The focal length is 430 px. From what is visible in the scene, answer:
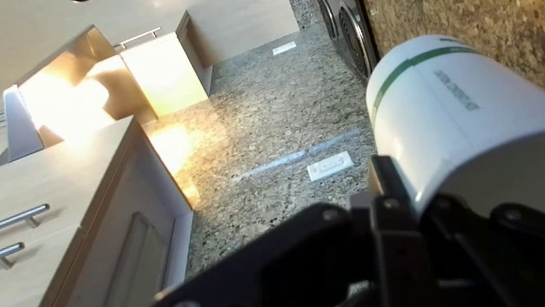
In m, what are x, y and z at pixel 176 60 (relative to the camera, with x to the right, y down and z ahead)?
(-0.423, -0.416, 1.960)

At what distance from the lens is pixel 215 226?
1116mm

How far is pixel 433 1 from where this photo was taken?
560 millimetres

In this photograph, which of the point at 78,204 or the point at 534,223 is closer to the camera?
the point at 534,223

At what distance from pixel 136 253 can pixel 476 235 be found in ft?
2.736

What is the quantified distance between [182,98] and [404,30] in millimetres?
1422

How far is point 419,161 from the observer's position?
0.436 ft

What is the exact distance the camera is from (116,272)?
0.758 meters

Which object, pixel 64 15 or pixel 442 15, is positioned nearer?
pixel 442 15

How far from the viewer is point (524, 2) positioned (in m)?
0.352

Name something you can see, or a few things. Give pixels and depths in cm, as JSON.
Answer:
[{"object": "cup", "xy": [479, 118], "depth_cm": 12.2}]

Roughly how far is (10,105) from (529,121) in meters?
1.276

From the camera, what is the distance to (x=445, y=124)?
0.426 feet

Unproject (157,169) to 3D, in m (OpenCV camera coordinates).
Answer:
(-0.282, 0.040, 1.102)

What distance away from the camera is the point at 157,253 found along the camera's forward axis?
95.2 cm

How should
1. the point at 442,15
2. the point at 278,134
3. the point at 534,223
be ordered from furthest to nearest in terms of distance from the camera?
the point at 278,134 > the point at 442,15 > the point at 534,223

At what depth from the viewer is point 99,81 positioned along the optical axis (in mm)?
1762

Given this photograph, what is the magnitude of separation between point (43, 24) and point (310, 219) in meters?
2.584
